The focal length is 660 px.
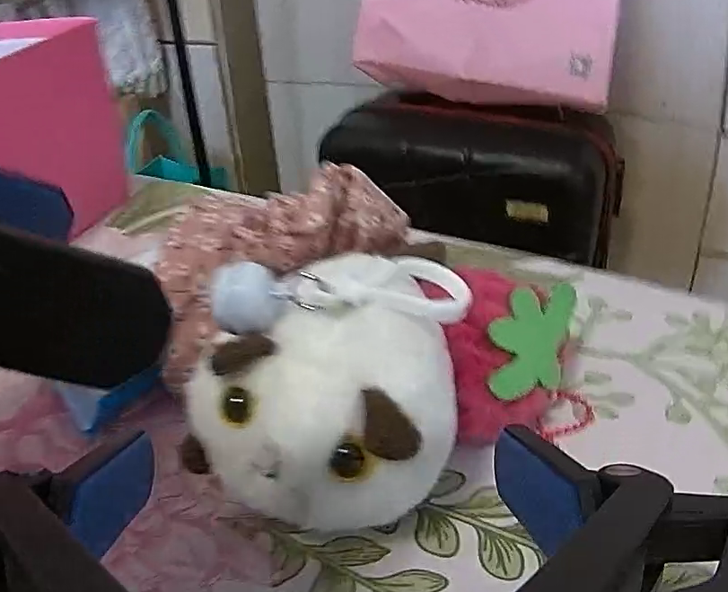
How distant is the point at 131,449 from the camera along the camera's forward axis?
0.382 feet

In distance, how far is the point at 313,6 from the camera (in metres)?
0.945

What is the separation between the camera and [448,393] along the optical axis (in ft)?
0.551

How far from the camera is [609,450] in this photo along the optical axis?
0.209 metres

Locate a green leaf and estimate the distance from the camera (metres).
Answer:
(530,341), 0.206 metres

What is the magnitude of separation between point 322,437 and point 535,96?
665 millimetres

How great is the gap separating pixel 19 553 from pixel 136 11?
1.278 metres

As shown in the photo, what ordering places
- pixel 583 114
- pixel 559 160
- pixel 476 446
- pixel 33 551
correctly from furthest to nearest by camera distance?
1. pixel 583 114
2. pixel 559 160
3. pixel 476 446
4. pixel 33 551

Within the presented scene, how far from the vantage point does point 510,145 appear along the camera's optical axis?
2.421 feet

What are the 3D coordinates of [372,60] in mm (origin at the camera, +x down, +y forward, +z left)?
(-289, 791, -12)

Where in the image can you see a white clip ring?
(448,305)

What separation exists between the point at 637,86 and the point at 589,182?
227 mm

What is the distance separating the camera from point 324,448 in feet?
0.505

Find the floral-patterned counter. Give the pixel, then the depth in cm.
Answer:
[714,369], 23.8 cm

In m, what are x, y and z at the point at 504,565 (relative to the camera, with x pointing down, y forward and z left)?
(0.076, 0.176, -0.040)

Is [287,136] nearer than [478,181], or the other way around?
[478,181]

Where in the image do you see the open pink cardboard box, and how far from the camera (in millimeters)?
(24, 109), 287 millimeters

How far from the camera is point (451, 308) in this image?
176mm

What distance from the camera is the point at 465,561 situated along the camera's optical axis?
7.04 inches

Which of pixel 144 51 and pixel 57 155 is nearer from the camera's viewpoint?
pixel 57 155

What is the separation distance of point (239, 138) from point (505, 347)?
1.181 metres
